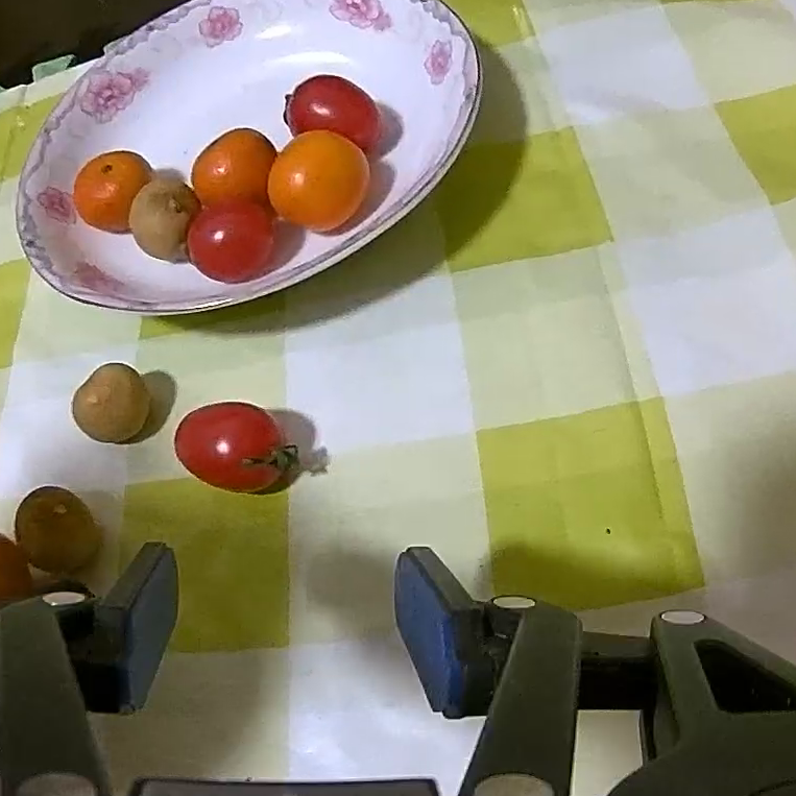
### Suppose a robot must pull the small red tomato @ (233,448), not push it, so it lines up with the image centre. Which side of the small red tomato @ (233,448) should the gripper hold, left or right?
right

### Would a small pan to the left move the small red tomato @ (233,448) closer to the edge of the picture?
no

